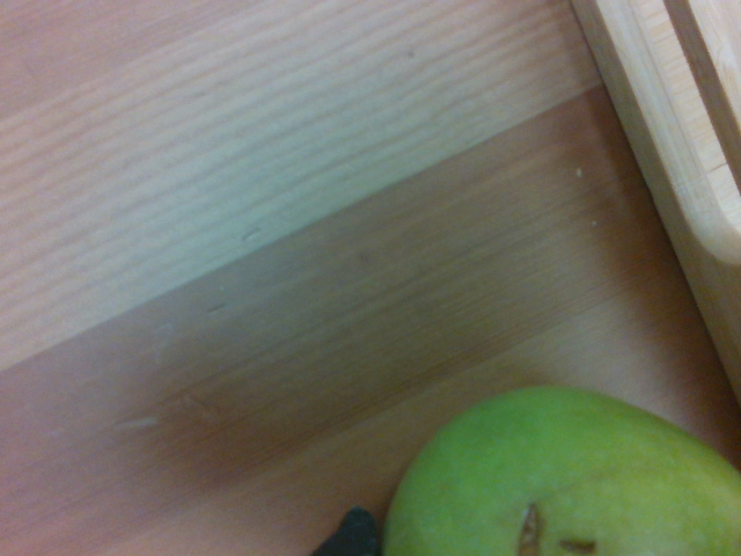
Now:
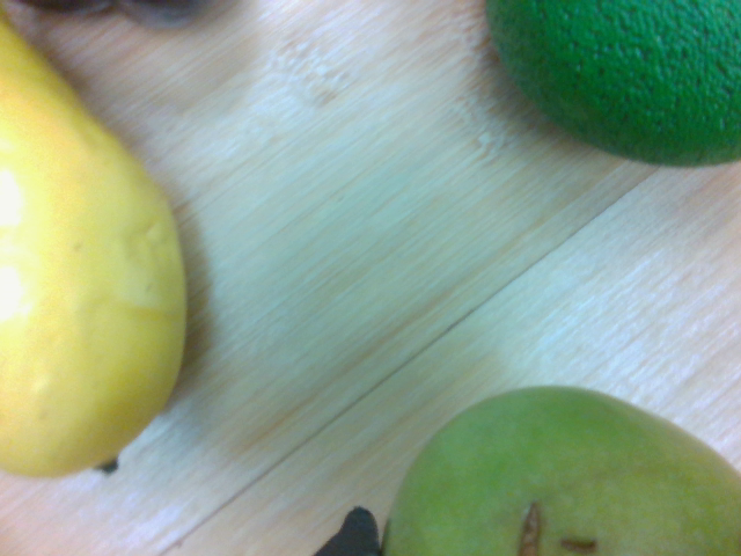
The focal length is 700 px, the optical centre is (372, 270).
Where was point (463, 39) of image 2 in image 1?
out of view
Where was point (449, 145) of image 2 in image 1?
out of view
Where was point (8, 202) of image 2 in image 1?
out of view
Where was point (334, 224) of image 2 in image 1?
out of view
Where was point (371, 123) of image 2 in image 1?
out of view
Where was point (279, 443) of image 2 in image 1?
out of view
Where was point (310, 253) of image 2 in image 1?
out of view
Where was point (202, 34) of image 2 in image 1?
out of view
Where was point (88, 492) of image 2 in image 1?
out of view
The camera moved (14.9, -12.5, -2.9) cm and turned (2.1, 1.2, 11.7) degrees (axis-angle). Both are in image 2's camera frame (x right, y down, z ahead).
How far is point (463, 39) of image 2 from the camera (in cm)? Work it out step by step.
In image 1: out of view, so can't triangulate
Depth by eye ≈ 20.1 cm
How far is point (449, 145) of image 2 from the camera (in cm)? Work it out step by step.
In image 1: out of view, so can't triangulate
Depth by eye ≈ 19.9 cm
